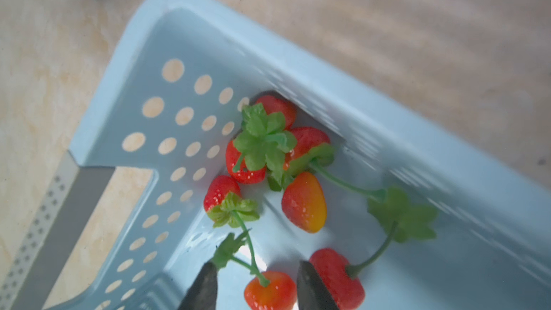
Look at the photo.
Quick one: lateral offset from the jaws to the light blue perforated basket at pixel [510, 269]? I need it in inches. No need to be exact. Write numbers in words.
Four inches right
Which way to the strawberry at pixel [304, 205] from the tool tip, left or right?
Right
if the hand moves 2 inches straight ahead, does it still fall short of the strawberry at pixel [304, 205]
Return a boolean.
False
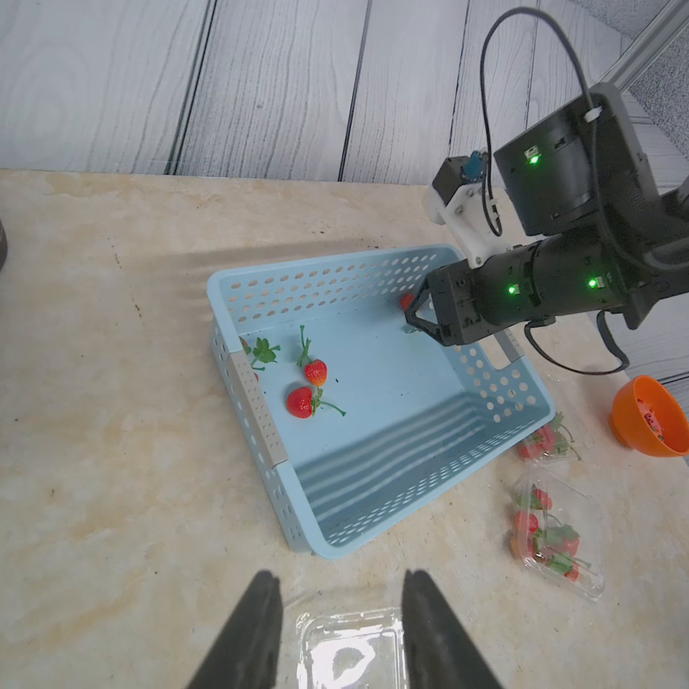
Quick one: lateral offset from the jaws to the light blue basket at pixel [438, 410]? I need it in inches. No need to be exact. Write numbers in words.
Five inches right
Which way to the container at pixel [553, 515] from the tool tip, left or right?
Right
if the hand moves 30 inches straight ahead, does it still fall short of the light blue basket
Return a boolean.
False
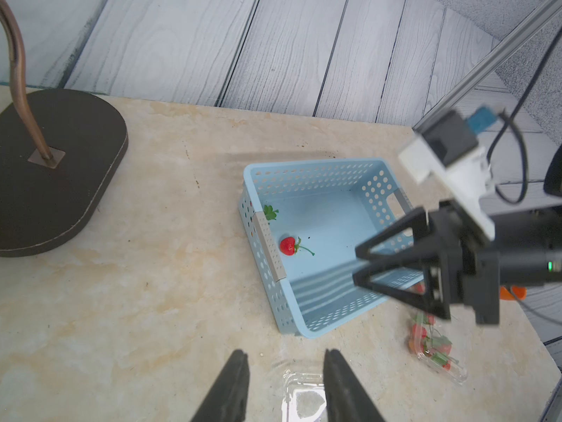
Quick one: lateral offset from the jaws to the light blue basket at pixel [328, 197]? I need it in inches. No need to be exact. Write numbers in words.
Four inches right
if the hand moves 20 inches straight ahead, does it still fall short of the light blue basket
Return a boolean.
False
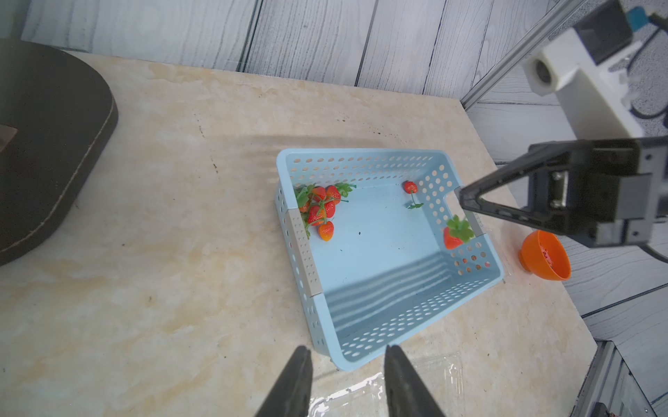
Quick one: lateral offset from the jaws to the red berry at pixel [409, 186]? I need it in inches. No need to be exact. Write numbers in words.
Five inches right
if the hand moves 28 inches straight ahead, does it still fall short of the red berry at pixel [409, 186]
Return a boolean.
False
